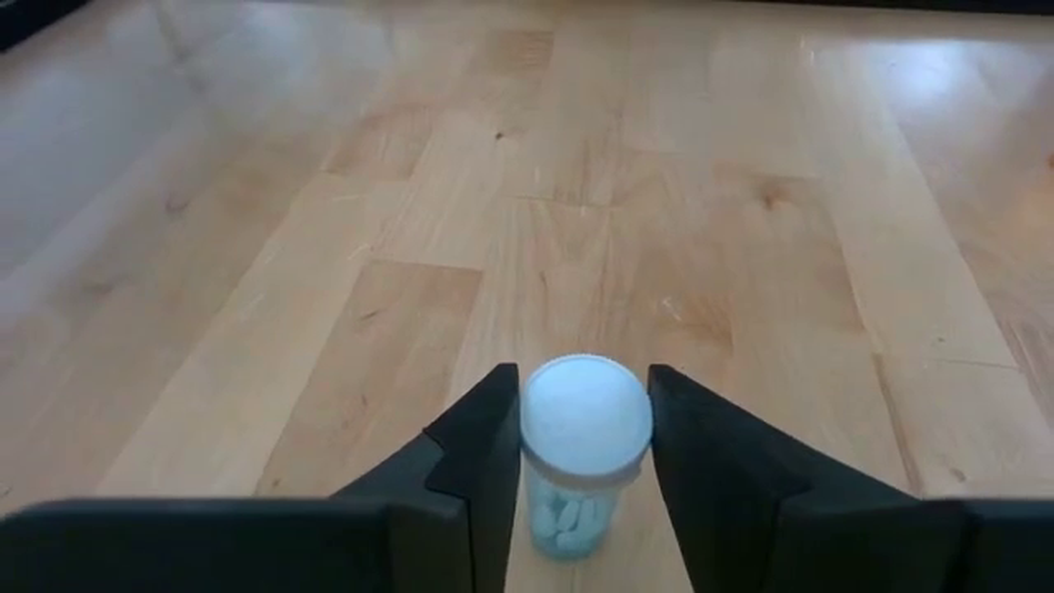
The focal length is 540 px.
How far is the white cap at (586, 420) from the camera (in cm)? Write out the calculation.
Actual span ~ 2.5 cm
Opposite edges: (586, 354), (586, 486)
Apparent span = 486 - 354 = 132 px
Distance = focal length * actual span / apparent span = 540 * 2.5 / 132 = 10.2 cm
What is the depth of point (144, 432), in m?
0.17
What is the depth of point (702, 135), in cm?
26.7
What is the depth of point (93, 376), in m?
0.18
